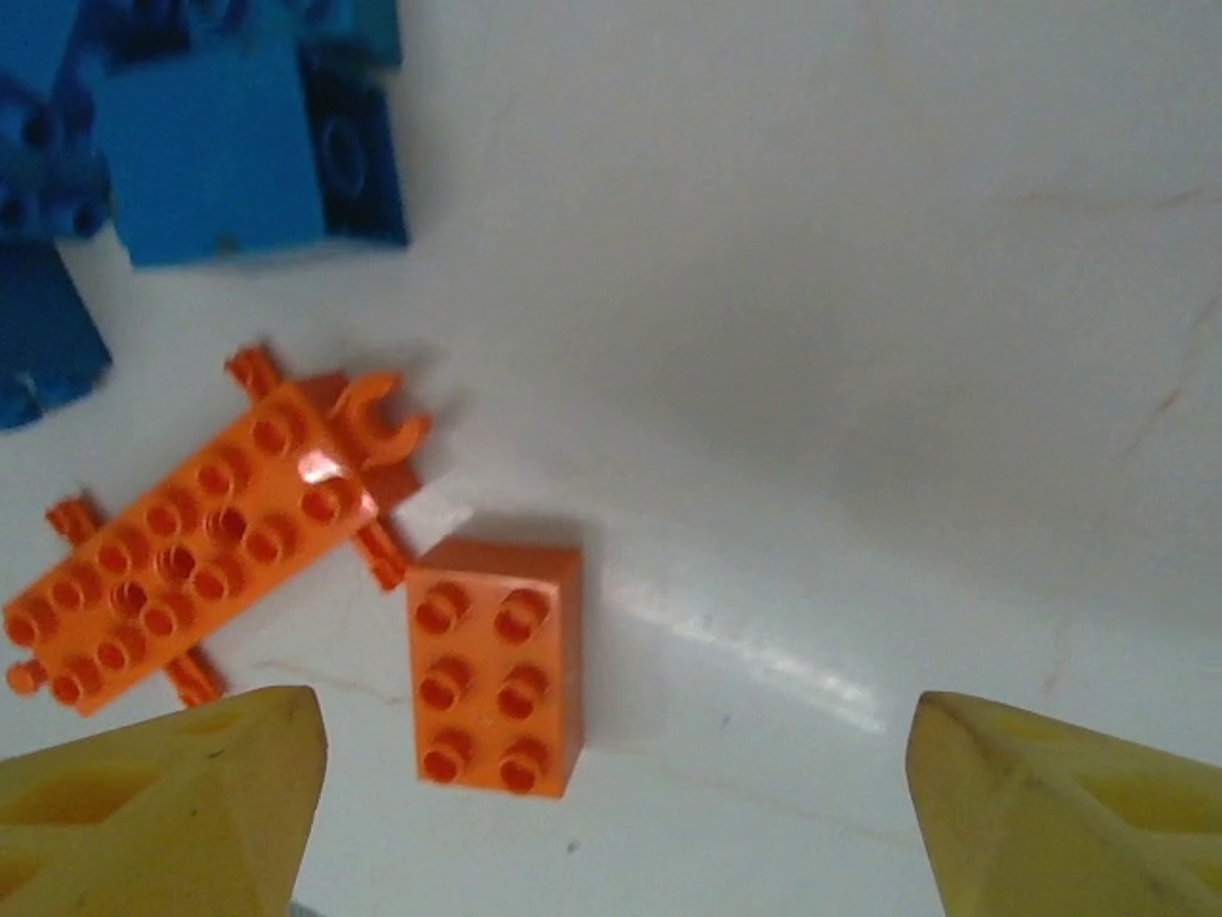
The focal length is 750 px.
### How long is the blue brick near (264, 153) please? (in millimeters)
It comes to about 48 mm.

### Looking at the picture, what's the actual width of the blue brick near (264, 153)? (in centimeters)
I'd say 3.2 cm.

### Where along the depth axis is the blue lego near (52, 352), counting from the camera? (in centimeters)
Close to 15.7 cm.

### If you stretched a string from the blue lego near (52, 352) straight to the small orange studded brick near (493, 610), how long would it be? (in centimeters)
It's about 10.9 cm.

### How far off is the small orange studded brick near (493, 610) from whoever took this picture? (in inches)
About 5.6 in.

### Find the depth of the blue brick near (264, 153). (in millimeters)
Approximately 121 mm.

